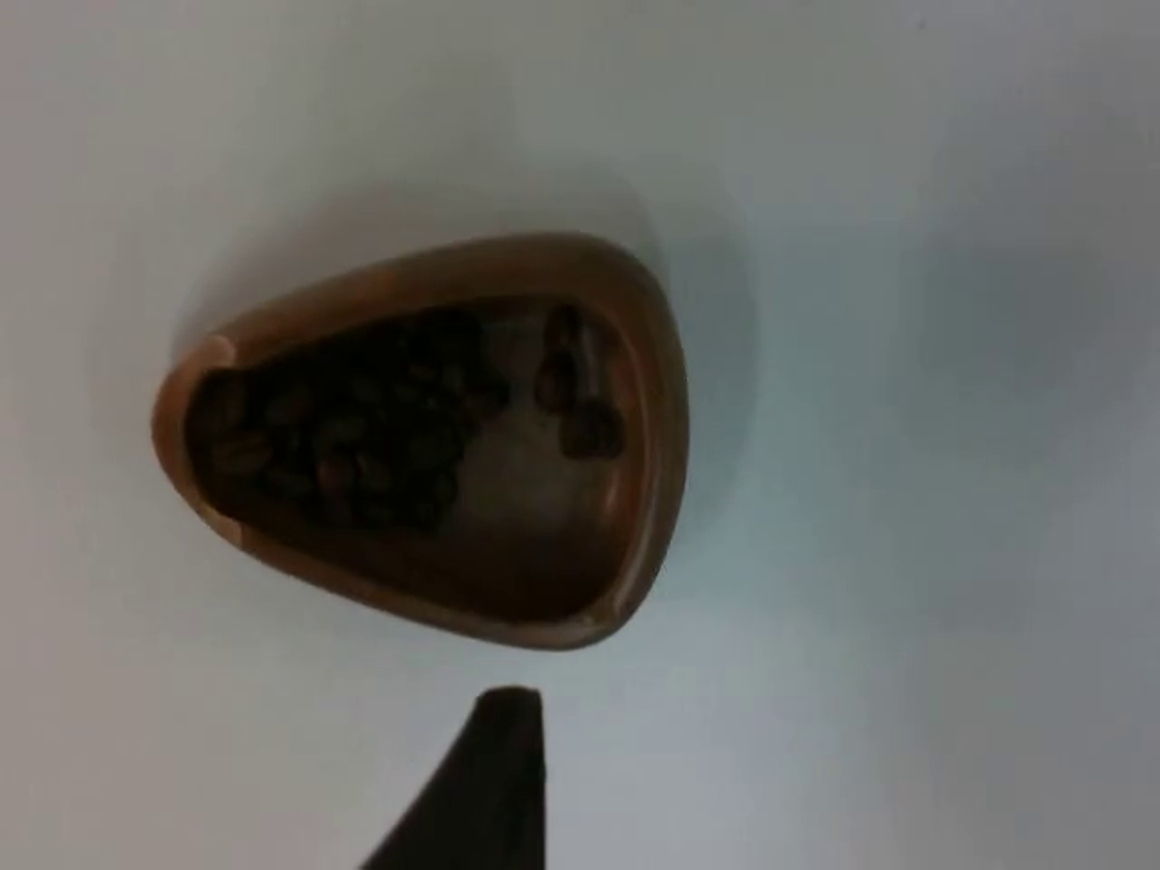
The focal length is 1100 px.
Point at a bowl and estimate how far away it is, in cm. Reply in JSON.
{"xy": [546, 553], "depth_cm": 21.6}
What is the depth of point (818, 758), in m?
0.232
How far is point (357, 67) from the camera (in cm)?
19.9
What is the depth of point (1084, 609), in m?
0.222
